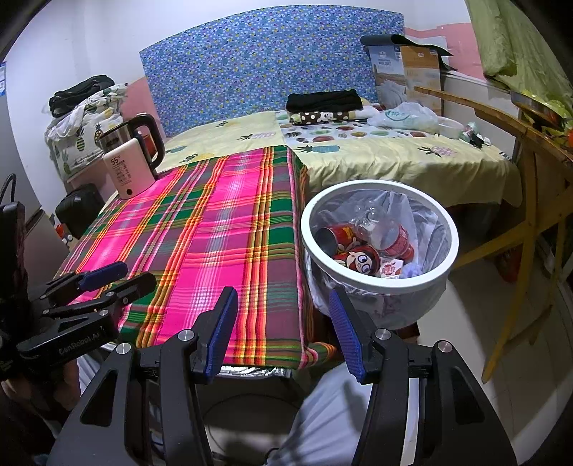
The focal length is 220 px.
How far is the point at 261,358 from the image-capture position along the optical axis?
0.183 meters

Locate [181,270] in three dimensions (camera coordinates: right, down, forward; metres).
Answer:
(-0.138, 0.045, 0.285)

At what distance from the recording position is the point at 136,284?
0.153 metres

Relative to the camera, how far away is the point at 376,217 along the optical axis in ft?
1.278

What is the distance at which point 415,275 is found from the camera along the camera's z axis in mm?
232

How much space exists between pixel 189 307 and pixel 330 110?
3.845 ft

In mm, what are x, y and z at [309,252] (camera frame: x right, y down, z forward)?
(37, 18, 276)

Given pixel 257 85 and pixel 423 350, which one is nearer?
pixel 423 350

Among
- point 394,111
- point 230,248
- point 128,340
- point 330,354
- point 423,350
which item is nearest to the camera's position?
point 423,350

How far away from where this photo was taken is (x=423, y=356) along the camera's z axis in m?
0.065

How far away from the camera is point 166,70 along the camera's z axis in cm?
109.7

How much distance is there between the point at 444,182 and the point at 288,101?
93.7cm

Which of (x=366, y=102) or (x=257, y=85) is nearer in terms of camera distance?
(x=366, y=102)

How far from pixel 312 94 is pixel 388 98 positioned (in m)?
0.514

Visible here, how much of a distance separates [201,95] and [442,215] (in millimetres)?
1610

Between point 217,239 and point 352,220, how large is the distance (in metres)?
0.245

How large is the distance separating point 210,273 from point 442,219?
0.355 metres

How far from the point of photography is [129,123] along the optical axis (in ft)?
1.481

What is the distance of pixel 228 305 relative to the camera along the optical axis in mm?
100

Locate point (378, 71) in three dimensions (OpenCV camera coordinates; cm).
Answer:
(63.8, -107.6, 102.5)

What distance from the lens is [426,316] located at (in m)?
0.635

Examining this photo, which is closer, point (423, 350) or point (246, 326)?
point (423, 350)

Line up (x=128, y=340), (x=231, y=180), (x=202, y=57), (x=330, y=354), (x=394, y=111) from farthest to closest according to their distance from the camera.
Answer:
(x=202, y=57) > (x=394, y=111) > (x=231, y=180) > (x=330, y=354) > (x=128, y=340)
